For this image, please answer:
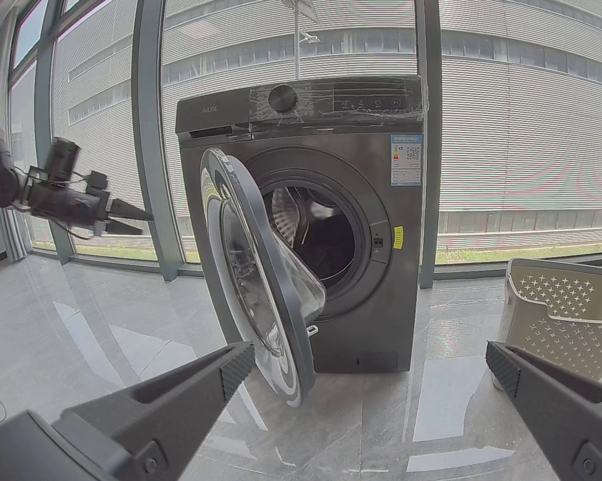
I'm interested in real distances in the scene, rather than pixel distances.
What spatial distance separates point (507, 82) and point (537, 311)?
3.322 feet

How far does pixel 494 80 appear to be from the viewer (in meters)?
0.737

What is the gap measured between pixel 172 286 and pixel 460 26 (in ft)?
6.467

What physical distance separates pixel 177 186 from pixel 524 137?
187.6cm

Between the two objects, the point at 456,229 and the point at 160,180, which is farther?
the point at 160,180

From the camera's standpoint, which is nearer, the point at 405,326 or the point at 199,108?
the point at 199,108

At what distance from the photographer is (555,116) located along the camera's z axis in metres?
0.695

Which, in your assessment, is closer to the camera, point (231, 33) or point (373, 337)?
point (373, 337)

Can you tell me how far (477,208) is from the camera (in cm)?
99.8

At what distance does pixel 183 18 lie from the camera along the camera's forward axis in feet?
3.451

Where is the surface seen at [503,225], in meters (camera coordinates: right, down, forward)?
(1.029, -0.063, 1.008)

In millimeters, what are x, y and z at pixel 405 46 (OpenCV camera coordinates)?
(423, -881, 854)

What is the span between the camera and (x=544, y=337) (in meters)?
0.396

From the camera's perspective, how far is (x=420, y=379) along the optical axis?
65.9 centimetres

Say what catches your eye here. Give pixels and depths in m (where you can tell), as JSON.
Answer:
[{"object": "basket", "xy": [569, 311], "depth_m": 0.486}, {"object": "door", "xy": [257, 273]}]

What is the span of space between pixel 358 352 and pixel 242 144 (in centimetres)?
63.3

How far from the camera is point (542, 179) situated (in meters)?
0.841

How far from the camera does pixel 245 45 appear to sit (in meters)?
1.040
